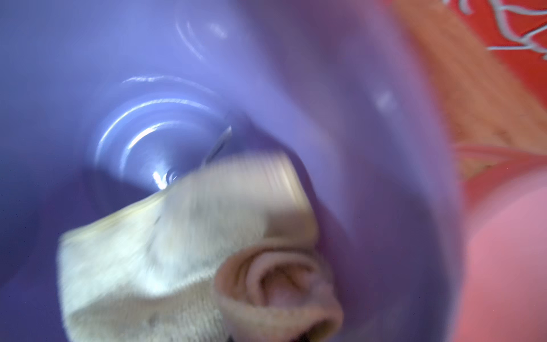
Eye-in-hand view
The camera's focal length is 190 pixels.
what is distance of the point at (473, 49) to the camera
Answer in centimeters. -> 31.1 centimeters
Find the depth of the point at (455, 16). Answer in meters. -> 0.301 meters
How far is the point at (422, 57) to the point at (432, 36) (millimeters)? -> 36 millimeters
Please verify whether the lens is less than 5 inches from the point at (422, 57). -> no
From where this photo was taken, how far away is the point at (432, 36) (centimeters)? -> 29.3 centimeters
